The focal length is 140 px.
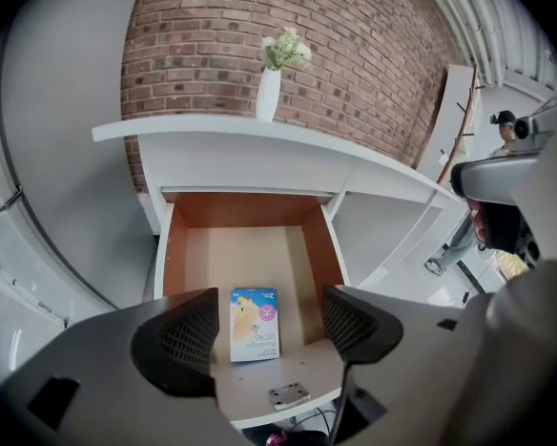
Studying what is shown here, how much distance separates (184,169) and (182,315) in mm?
172

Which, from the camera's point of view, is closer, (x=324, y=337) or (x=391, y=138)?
(x=324, y=337)

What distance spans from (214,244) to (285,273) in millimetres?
168

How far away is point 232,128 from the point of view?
103 mm

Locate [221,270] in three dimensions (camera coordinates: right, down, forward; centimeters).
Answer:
(-11.6, 9.8, 27.7)

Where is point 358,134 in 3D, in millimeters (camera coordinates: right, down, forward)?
(502, -554, 751)

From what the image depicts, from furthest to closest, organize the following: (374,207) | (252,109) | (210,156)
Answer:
1. (374,207)
2. (252,109)
3. (210,156)

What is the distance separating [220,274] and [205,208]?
135 mm

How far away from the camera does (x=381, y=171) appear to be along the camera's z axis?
24.5 cm

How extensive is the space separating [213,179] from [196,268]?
0.627 ft

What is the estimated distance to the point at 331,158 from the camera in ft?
0.650

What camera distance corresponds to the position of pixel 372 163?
0.224 meters

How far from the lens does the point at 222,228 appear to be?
1.047ft

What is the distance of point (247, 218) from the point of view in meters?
0.299

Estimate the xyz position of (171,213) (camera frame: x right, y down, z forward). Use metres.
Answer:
(-0.174, -0.015, 0.202)

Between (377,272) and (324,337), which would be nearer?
(324,337)

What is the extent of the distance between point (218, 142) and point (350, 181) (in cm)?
22.7

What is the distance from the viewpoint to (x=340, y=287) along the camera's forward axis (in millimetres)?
78

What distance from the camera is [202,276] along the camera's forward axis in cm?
26.1

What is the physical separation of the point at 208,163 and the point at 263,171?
0.074m

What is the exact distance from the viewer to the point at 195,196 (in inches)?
8.01

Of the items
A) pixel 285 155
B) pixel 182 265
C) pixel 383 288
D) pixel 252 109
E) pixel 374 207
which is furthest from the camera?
pixel 383 288

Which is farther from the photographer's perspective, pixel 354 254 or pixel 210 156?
pixel 354 254
